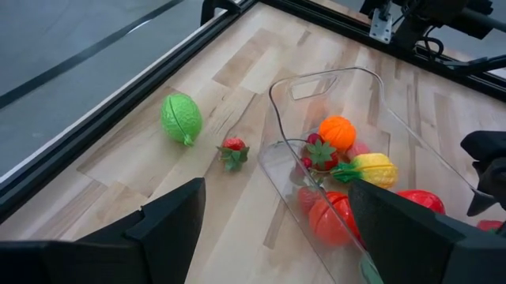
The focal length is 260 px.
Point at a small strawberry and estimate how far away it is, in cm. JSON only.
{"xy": [234, 150], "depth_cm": 30.6}
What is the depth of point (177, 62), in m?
0.410
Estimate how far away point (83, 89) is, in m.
1.419
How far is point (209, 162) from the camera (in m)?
0.321
